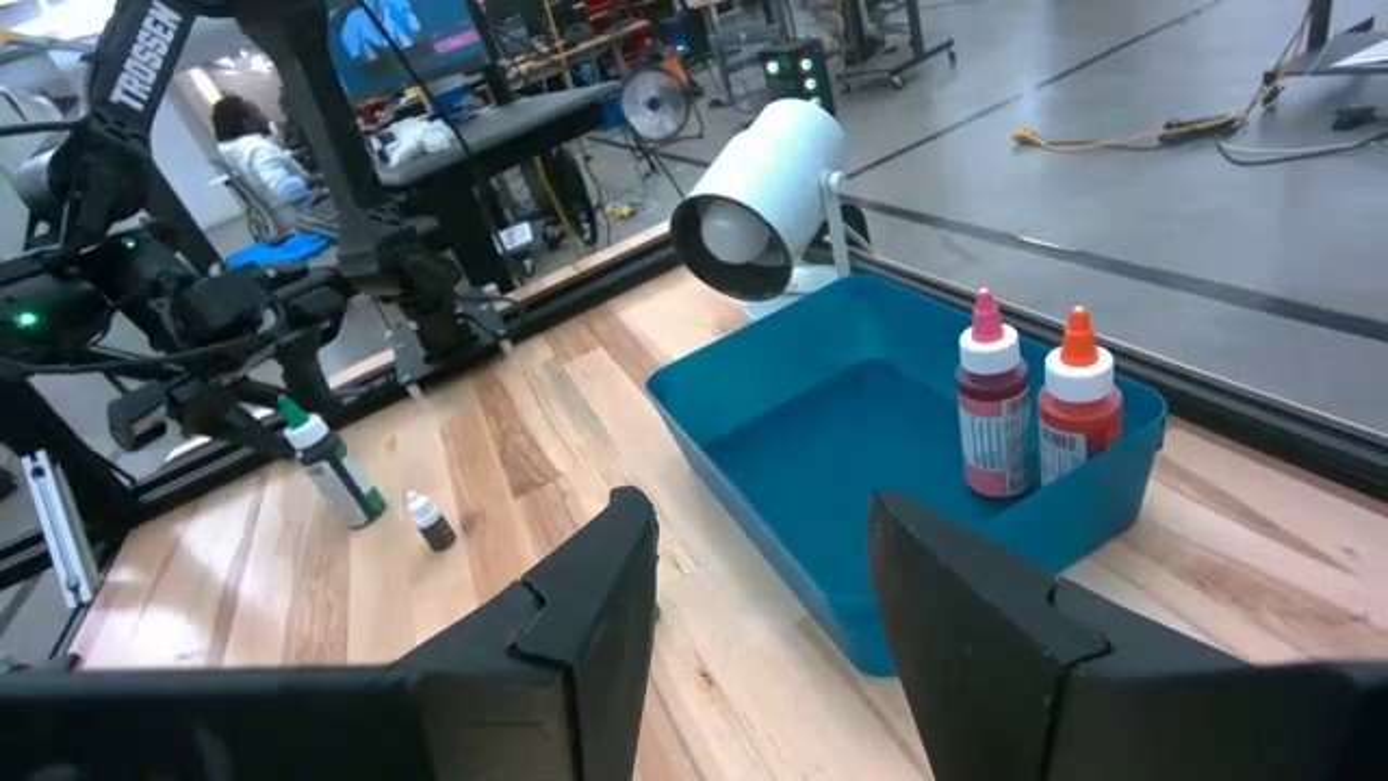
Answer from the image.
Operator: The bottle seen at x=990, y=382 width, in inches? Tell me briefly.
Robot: Measured across, the bottle seen at x=990, y=382 comes to 1.3 in.
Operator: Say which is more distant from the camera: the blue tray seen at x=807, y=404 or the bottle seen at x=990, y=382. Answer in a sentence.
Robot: From the camera's viewpoint, the farther of the blue tray seen at x=807, y=404 and the bottle seen at x=990, y=382 is the blue tray.
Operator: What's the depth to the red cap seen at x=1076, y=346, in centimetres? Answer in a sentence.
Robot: The range from the camera to the red cap seen at x=1076, y=346 is 31.1 cm.
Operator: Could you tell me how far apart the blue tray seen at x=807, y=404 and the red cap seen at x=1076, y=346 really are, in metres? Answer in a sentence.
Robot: A string stretched from the blue tray seen at x=807, y=404 to the red cap seen at x=1076, y=346 would measure 0.233 m.
